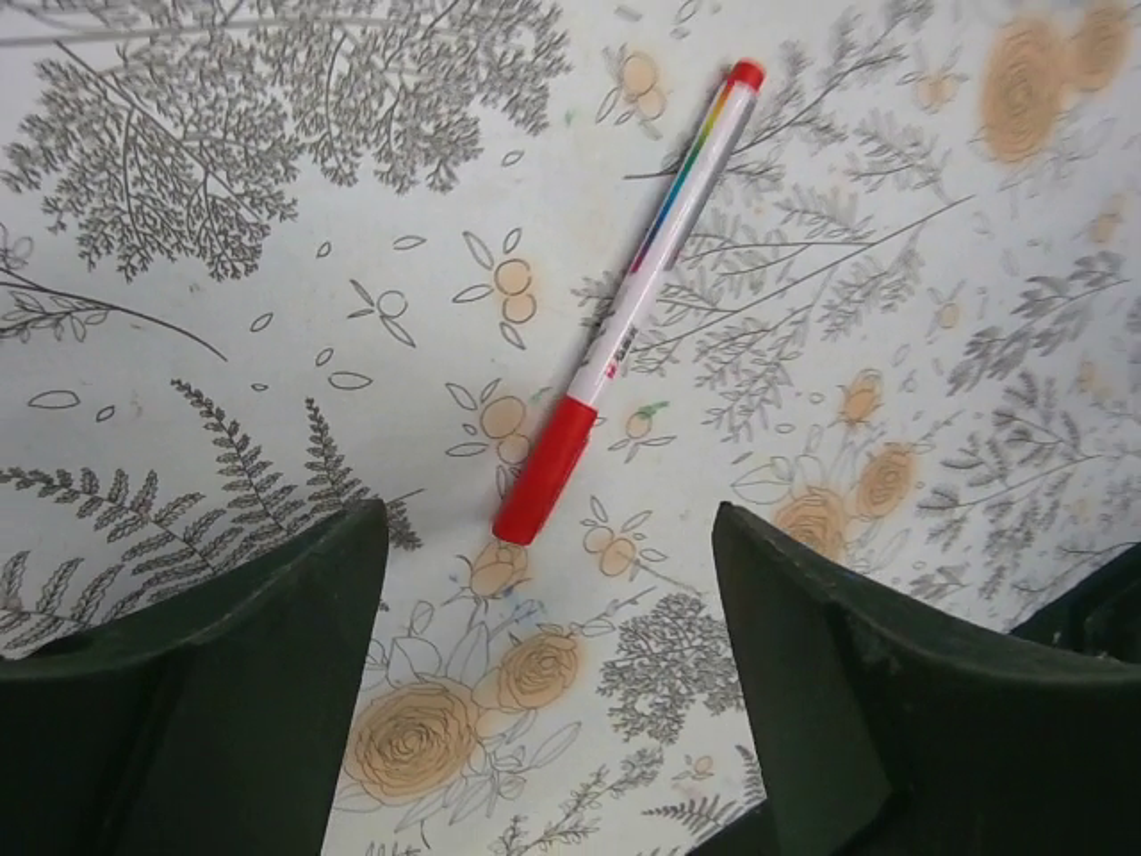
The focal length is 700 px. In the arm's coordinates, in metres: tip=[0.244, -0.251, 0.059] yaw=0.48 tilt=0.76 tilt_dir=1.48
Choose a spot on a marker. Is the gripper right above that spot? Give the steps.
Marker: pixel (532, 498)
Where the gripper would land: (476, 463)
Gap right in the picture ≈ 0.013 m
Gap up in the picture ≈ -0.010 m
Picture right, in the arm's axes = (cos(yaw), sin(yaw)) = (cos(0.48), sin(0.48)) = (0.887, 0.462)
Picture up, in the arm's axes = (-sin(yaw), cos(yaw)) = (-0.462, 0.887)
Move = gap right · picture right + gap up · picture up = 0.013 · (0.887, 0.462) + (-0.010) · (-0.462, 0.887) = (0.016, -0.003) m
Goal = tip + move = (0.244, -0.251) + (0.016, -0.003) = (0.260, -0.254) m
Length of the move = √(0.016² + (-0.003)²) = 0.016 m
Lined up (within 0.02 m)? 0.016 < 0.02, so yes
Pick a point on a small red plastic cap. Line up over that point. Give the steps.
Small red plastic cap: pixel (746, 72)
Where the gripper would land: (476, 463)
Gap right in the picture ≈ 0.075 m
Gap up in the picture ≈ 0.102 m
Picture right, in the arm's axes = (cos(yaw), sin(yaw)) = (cos(0.48), sin(0.48)) = (0.887, 0.462)
Picture up, in the arm's axes = (-sin(yaw), cos(yaw)) = (-0.462, 0.887)
Move = gap right · picture right + gap up · picture up = 0.075 · (0.887, 0.462) + 0.102 · (-0.462, 0.887) = (0.019, 0.125) m
Goal = tip + move = (0.244, -0.251) + (0.019, 0.125) = (0.263, -0.126) m
Length of the move = √(0.019² + 0.125²) = 0.126 m
Lined up to begin with (within 0.02 m)? 0.126 ≥ 0.02, so no
